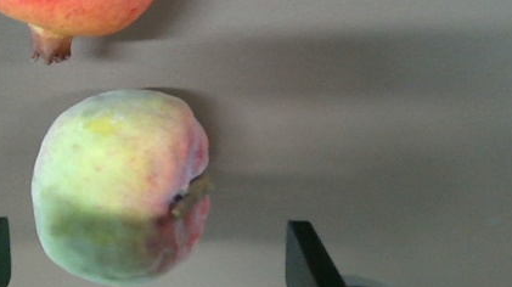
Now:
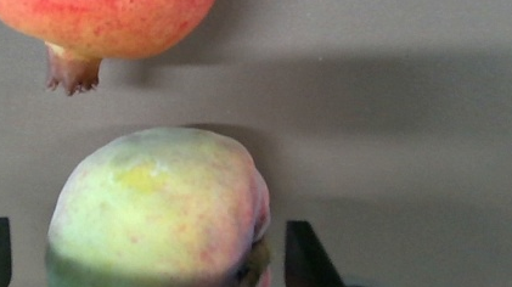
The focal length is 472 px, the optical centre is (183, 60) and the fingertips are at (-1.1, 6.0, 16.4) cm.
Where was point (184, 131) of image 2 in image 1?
[139, 92]
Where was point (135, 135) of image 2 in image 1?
[101, 95]
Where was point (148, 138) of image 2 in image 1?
[110, 96]
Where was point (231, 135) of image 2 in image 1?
[178, 95]
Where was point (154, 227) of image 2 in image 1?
[113, 159]
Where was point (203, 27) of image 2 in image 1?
[153, 10]
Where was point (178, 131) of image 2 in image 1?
[134, 92]
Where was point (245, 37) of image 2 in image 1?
[189, 17]
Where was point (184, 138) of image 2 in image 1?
[138, 96]
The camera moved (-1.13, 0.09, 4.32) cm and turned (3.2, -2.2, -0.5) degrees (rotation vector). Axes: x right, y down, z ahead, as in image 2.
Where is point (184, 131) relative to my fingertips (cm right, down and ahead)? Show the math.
Same point in image 1: (139, 92)
Lens distortion: small
With the camera's turn undone = (139, 92) rotated by (-3.2, 2.2, 0.5) degrees = (157, 118)
Parallax in x = 157 - 184 = -27 px
Pixels from centre = 157 - 183 = -26 px
Depth = (focal length × move right - pixels from centre × move ahead) / parallax = (472 × (-1.13) - (-26) × 4.32) / (-27) = (-533.36 - (-112.32)) / (-27) = -421.04 / (-27) = 15.6 cm
Right of the camera = (x - centre x) × depth / focal length = (184 - 183) × 15.6 / 472 = 0.0 cm
Down from the camera = (y - centre y) × depth / focal length = (131 - 60) × 15.6 / 472 = 2.3 cm
Offset = (right, down, depth) - fingertips = (0.0, 2.3, 15.6) - (-1.1, 6.0, 16.4) = (1.1, -3.7, -0.8) cm
Would the fingertips close on that exact spot? no
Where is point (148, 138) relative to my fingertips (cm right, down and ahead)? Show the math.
Same point in image 1: (110, 96)
Lens distortion: small
With the camera's turn undone = (110, 96) rotated by (-3.2, 2.2, 0.5) degrees = (128, 122)
Parallax in x = 128 - 148 = -20 px
Pixels from centre = 128 - 183 = -55 px
Depth = (focal length × move right - pixels from centre × move ahead) / parallax = (472 × (-1.13) - (-55) × 4.32) / (-20) = (-533.36 - (-237.6)) / (-20) = -295.76 / (-20) = 14.8 cm
Right of the camera = (x - centre x) × depth / focal length = (148 - 183) × 14.8 / 472 = -1.1 cm
Down from the camera = (y - centre y) × depth / focal length = (138 - 60) × 14.8 / 472 = 2.4 cm
Offset = (right, down, depth) - fingertips = (-1.1, 2.4, 14.8) - (-1.1, 6.0, 16.4) = (0.0, -3.6, -1.6) cm
Would the fingertips close on that exact spot? no
